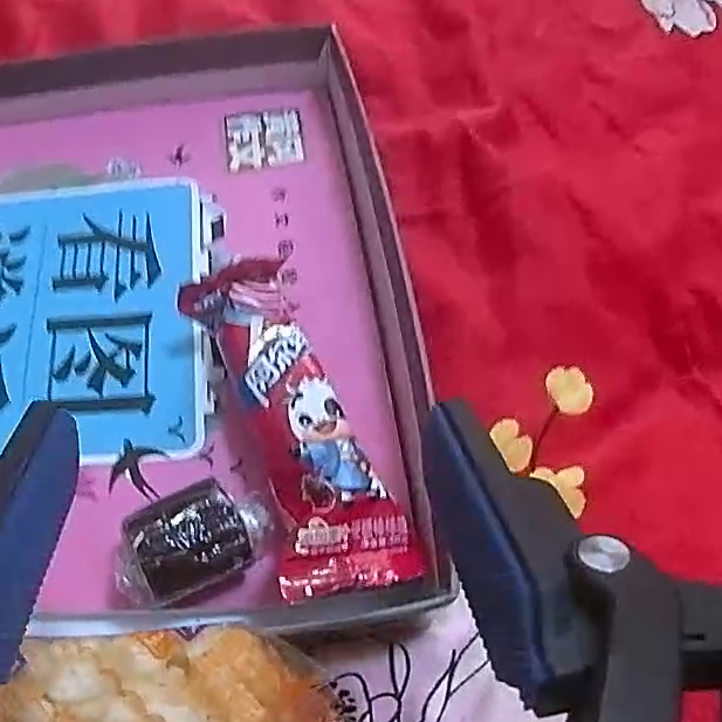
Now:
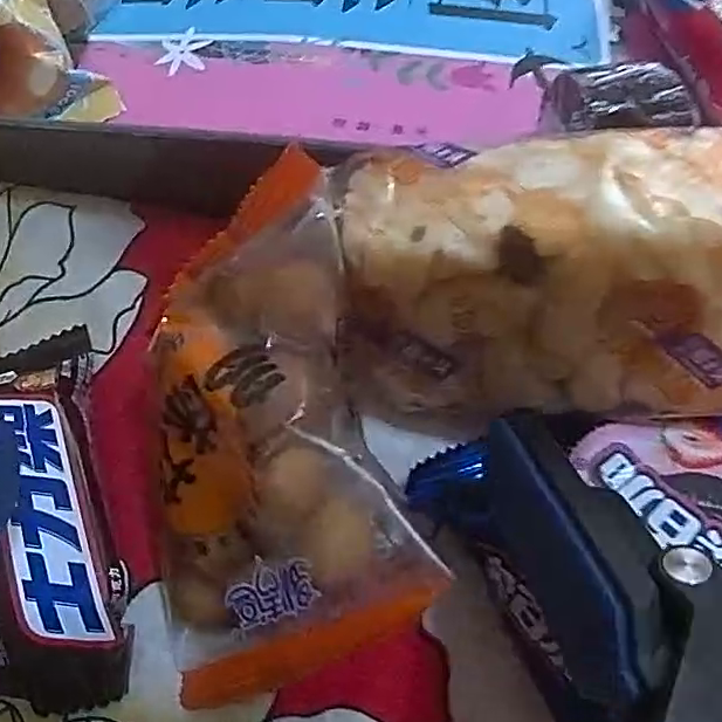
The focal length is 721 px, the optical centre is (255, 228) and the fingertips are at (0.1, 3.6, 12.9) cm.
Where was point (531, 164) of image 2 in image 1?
[67, 671]
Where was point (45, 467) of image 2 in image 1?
out of view
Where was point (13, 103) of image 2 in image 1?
out of view
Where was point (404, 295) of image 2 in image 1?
out of view
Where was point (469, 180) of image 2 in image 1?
[24, 687]
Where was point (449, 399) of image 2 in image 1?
out of view
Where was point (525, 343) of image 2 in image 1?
out of view
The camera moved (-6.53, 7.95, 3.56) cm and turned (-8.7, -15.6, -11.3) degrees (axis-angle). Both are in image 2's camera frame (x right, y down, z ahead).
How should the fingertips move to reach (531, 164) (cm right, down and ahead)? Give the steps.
Match in image 1: (67, 671)
Lens distortion: too large to triangulate
Depth by eye ≈ 11.4 cm
Right of the camera ≈ 4.6 cm
Down from the camera ≈ -1.1 cm
Offset = (right, down, depth) - fingertips = (4.6, -1.1, 11.4) - (0.1, 3.6, 12.9) = (4.5, -4.7, -1.5) cm
Between the fingers? no
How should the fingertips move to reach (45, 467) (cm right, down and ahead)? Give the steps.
Match in image 1: out of view, so can't triangulate
Depth by eye ≈ 13.5 cm
Right of the camera ≈ -4.2 cm
Down from the camera ≈ 4.8 cm
Offset = (right, down, depth) - fingertips = (-4.2, 4.8, 13.5) - (0.1, 3.6, 12.9) = (-4.3, 1.2, 0.6) cm
Between the fingers? maybe
